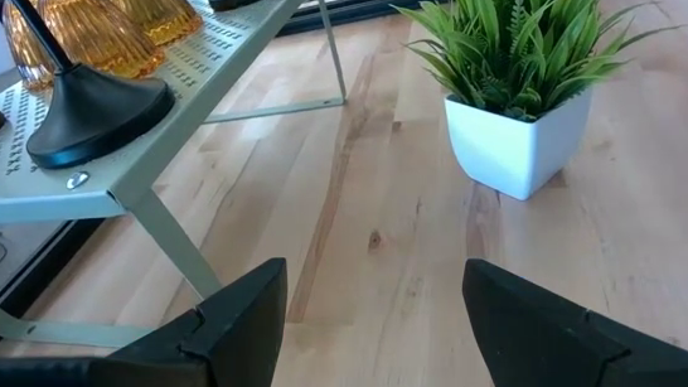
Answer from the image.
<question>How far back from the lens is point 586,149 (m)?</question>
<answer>0.302</answer>
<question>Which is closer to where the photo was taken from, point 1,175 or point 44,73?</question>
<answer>point 1,175</answer>
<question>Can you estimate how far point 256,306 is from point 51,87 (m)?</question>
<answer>0.300</answer>
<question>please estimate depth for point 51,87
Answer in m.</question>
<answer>0.288</answer>
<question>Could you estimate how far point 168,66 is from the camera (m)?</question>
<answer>0.253</answer>
